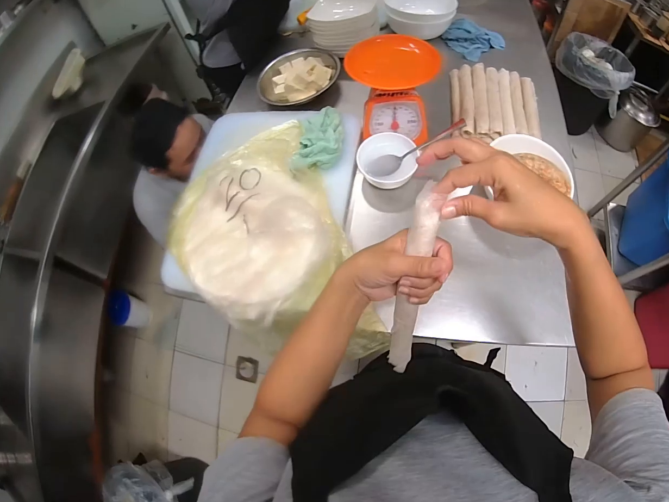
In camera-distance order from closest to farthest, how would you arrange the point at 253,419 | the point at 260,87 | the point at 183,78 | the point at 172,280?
the point at 253,419, the point at 172,280, the point at 260,87, the point at 183,78

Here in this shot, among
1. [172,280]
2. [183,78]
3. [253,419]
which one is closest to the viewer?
[253,419]

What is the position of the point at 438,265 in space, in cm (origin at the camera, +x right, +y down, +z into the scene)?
(9.0, 1.3, 27.8)

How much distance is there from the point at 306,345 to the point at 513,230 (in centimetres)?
23.9

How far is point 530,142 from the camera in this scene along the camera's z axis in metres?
0.50

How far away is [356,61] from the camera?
1.605 ft

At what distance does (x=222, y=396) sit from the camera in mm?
1386

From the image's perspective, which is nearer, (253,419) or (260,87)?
(253,419)

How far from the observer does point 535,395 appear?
1.13 metres

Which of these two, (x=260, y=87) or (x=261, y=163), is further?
(x=260, y=87)

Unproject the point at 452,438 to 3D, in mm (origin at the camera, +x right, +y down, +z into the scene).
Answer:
(98, 168, 249)

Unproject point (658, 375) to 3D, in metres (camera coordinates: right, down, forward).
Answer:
(1.503, 0.618, 0.934)

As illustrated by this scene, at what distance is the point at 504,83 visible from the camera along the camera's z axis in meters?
0.58

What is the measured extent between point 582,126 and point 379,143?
1750 millimetres

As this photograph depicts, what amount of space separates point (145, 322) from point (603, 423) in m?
1.82

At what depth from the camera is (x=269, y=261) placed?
510 millimetres

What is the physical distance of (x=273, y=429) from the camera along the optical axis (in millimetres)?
322

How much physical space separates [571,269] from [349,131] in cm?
48.9

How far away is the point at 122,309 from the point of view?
4.280ft

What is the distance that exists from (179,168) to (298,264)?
17.85 inches

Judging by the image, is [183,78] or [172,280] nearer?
[172,280]

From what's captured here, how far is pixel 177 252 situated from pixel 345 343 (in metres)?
0.38

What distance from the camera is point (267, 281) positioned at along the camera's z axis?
509 millimetres
